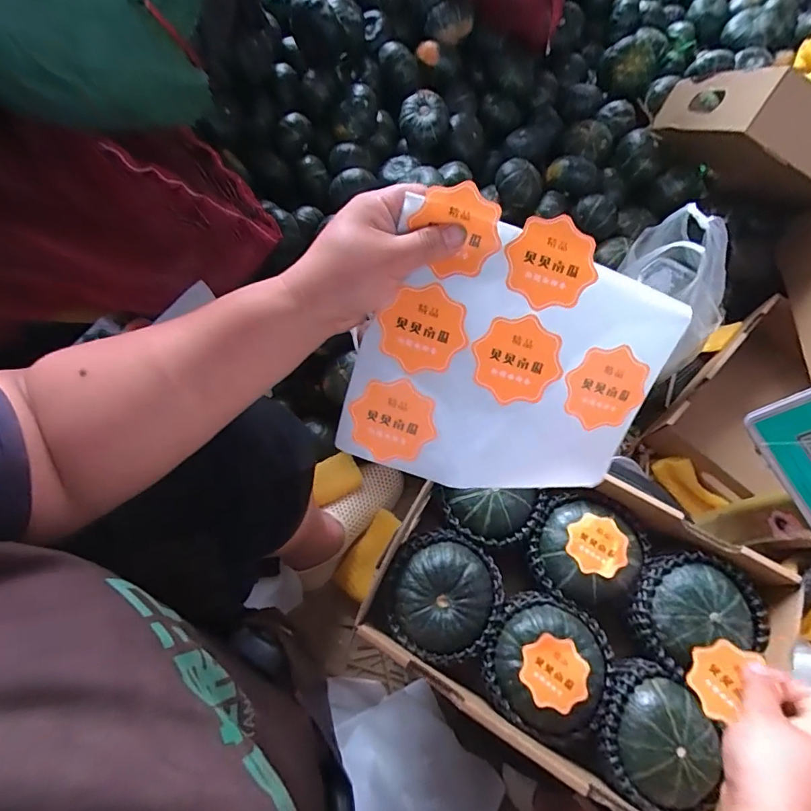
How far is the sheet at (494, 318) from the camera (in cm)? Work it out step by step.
Endpoints: (398, 225), (689, 322)
True span: about 21.5 cm
Apparent span = sqrt((689 - 398)^2 + (322 - 225)^2) = 307 px
Focal length: about 440 px
Depth = focal length * true span / apparent span = 440 * 21.5 / 307 = 30.8 cm
